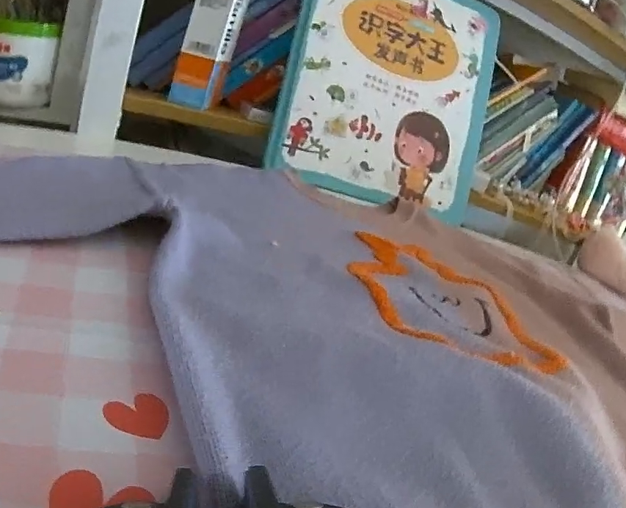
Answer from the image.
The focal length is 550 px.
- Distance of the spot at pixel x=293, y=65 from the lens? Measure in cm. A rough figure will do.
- Maybe 55 cm.
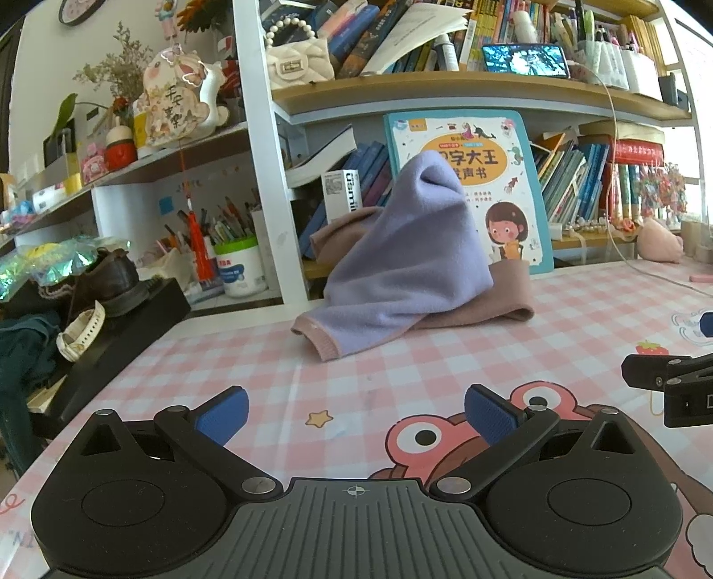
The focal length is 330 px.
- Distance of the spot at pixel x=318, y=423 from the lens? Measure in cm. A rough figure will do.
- Maybe 23 cm.
